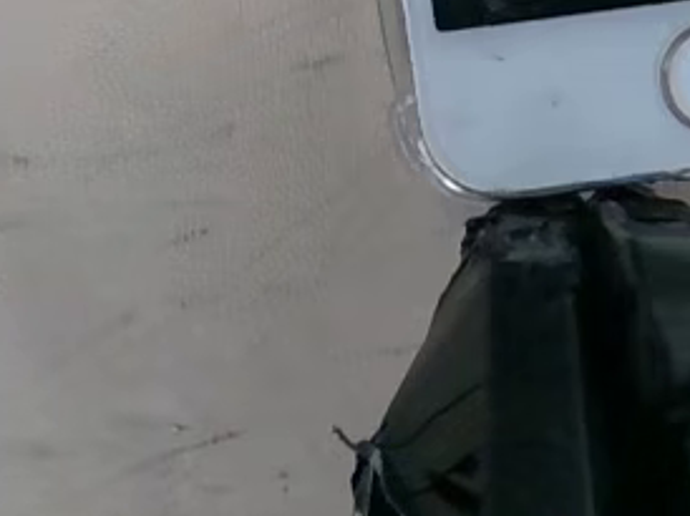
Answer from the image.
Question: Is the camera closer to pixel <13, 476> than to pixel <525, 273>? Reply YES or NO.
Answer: NO

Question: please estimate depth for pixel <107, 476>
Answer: Around 10.7 centimetres

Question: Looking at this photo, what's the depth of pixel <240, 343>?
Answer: Around 10.5 centimetres

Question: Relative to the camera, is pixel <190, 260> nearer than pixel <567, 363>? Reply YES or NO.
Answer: NO

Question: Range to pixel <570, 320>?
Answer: Around 7.0 centimetres

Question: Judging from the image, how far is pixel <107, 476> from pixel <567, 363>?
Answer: Around 5.8 centimetres

